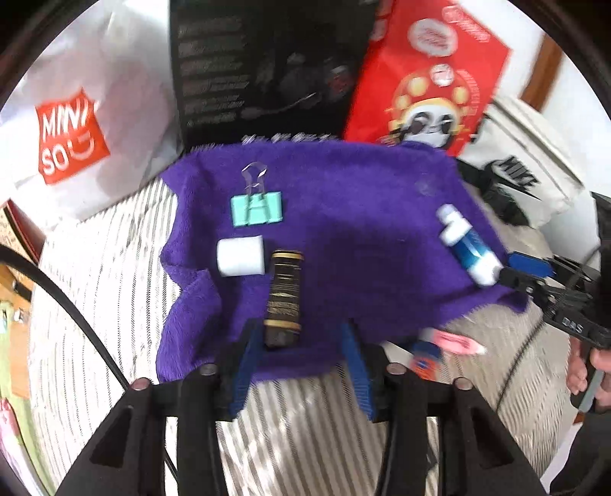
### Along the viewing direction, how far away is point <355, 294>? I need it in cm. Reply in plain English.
From the look of it, point <355, 294> is 18.5 cm from the camera.

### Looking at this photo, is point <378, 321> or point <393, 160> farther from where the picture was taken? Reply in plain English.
When point <378, 321> and point <393, 160> are compared by camera distance, the farther is point <393, 160>.

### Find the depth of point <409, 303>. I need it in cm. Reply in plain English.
Measured from the camera, point <409, 303> is 18.6 cm away.

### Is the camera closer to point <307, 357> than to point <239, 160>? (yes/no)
yes

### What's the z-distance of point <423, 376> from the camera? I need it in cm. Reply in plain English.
Point <423, 376> lies at roughly 14.2 cm from the camera.

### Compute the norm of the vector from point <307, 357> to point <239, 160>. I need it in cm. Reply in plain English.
Between point <307, 357> and point <239, 160>, the distance is 19.4 cm.

